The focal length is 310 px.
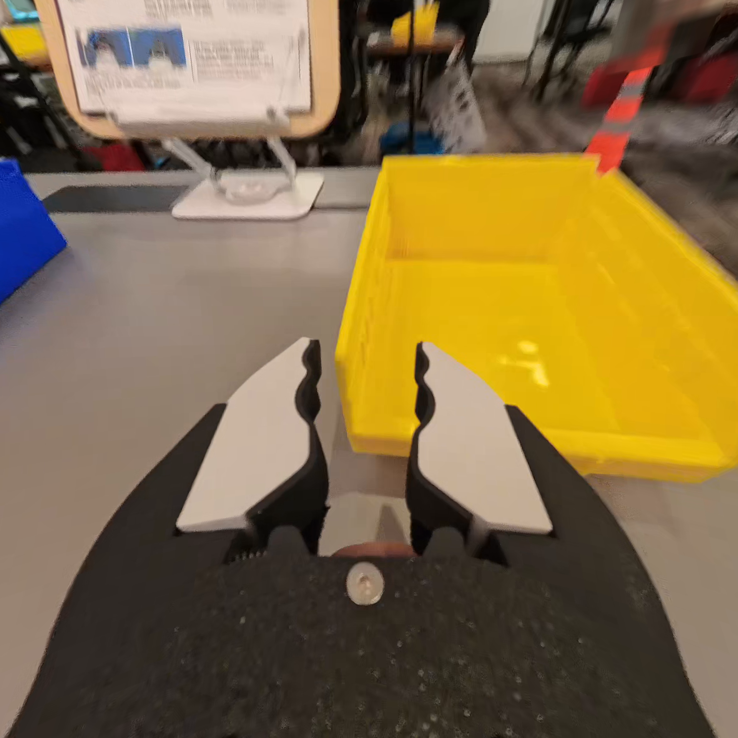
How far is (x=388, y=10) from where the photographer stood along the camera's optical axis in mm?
1389

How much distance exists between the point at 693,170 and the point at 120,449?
3294 millimetres

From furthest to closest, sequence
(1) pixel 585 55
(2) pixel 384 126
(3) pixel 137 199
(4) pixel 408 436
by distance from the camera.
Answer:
(1) pixel 585 55, (2) pixel 384 126, (3) pixel 137 199, (4) pixel 408 436

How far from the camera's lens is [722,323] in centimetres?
17.0

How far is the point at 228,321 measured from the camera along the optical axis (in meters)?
0.329

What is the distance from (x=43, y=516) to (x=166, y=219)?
44.7 centimetres

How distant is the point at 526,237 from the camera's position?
0.357 meters

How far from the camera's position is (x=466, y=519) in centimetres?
6.3

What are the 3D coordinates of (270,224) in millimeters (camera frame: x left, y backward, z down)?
(147, -463, -216)

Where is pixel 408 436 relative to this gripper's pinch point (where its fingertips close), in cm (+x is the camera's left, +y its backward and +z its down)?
(-2.3, -3.6, 5.0)

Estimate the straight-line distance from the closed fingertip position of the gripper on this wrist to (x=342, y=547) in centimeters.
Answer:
13.0

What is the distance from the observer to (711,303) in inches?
6.92

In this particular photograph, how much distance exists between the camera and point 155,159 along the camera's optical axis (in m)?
2.766

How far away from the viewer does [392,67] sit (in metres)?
3.488

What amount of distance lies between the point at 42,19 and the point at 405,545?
26.08 inches

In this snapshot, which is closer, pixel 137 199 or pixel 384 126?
pixel 137 199

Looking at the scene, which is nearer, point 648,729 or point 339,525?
point 648,729

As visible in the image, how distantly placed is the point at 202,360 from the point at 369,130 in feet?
11.601

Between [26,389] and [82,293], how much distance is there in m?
0.145

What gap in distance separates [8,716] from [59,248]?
1.687ft

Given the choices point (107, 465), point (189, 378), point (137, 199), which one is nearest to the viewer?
point (107, 465)

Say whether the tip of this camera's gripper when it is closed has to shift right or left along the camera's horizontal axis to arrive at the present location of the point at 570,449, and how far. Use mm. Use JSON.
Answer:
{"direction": "right", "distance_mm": 111}

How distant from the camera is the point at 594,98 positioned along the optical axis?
307.1 cm

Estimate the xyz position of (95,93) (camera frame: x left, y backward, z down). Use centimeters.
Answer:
(32.7, -37.0, -32.9)

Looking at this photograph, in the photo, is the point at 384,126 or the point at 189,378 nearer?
the point at 189,378

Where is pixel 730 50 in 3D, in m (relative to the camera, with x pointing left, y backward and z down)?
(-3.443, -2.949, -3.029)

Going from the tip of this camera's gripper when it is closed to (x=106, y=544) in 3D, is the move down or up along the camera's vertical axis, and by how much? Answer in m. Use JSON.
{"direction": "down", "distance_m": 0.043}
